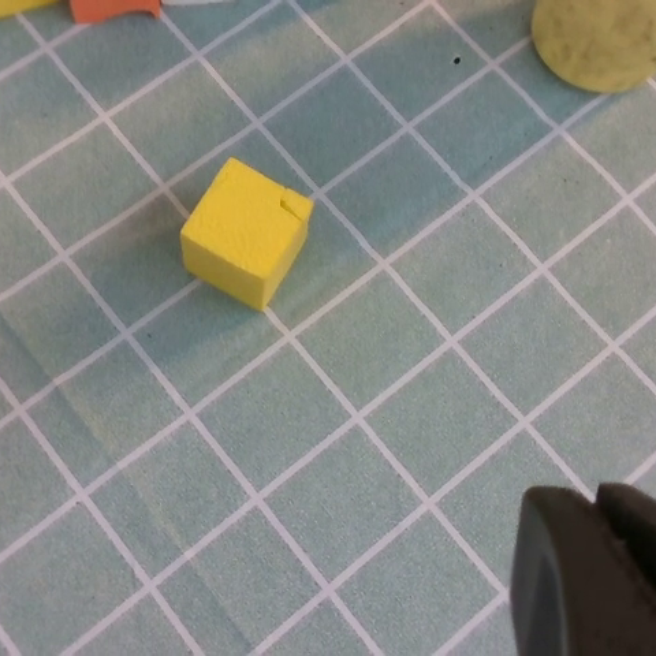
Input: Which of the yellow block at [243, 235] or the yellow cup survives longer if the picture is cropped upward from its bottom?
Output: The yellow cup
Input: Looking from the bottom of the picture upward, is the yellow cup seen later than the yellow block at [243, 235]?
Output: Yes
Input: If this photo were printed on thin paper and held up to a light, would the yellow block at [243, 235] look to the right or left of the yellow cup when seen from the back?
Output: Right
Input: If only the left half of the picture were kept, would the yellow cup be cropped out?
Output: Yes
